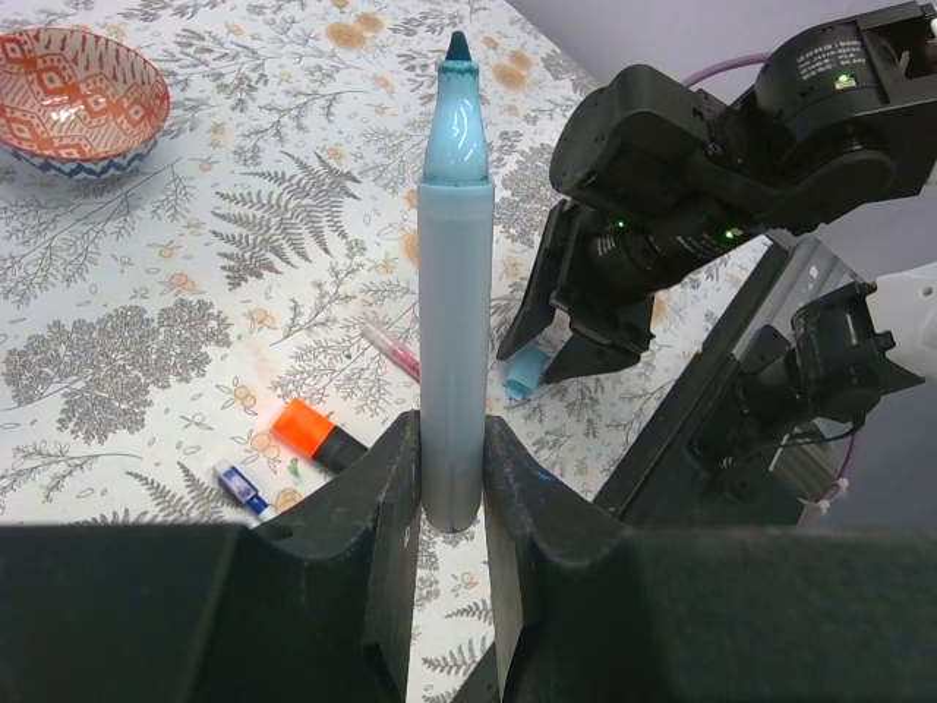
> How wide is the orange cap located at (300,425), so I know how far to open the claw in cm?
3.2
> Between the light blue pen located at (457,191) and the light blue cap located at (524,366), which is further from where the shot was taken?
light blue cap
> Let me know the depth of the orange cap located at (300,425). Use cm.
36.9
